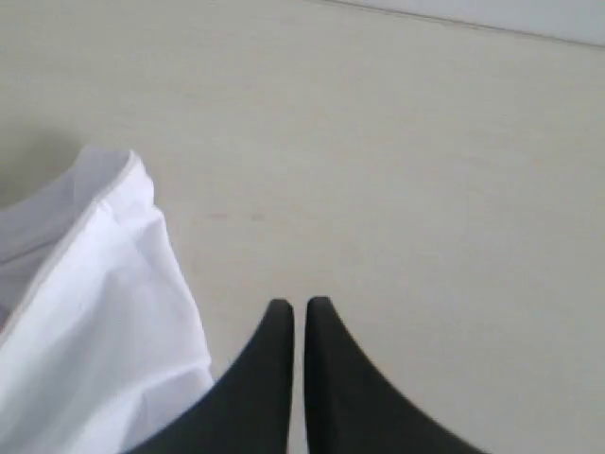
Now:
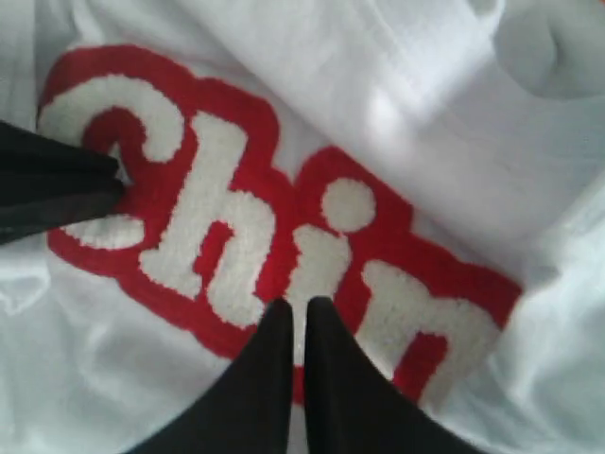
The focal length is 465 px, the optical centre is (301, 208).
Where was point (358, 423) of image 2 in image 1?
on the gripper
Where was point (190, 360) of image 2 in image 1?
out of view
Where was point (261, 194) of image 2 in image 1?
out of view
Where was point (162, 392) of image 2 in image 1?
out of view
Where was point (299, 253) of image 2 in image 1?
out of view
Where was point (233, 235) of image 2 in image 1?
out of view
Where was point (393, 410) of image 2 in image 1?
on the gripper
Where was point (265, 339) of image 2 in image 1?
on the gripper
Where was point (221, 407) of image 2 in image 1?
on the gripper
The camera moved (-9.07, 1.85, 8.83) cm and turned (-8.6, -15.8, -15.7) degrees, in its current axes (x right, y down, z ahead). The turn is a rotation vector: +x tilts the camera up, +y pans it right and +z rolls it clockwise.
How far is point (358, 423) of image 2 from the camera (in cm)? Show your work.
Match in image 1: it moves with the camera, so can't triangulate
Depth by eye ≈ 6.6 cm
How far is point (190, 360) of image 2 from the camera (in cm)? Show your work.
Match in image 1: out of view, so can't triangulate
Depth by eye ≈ 16.9 cm
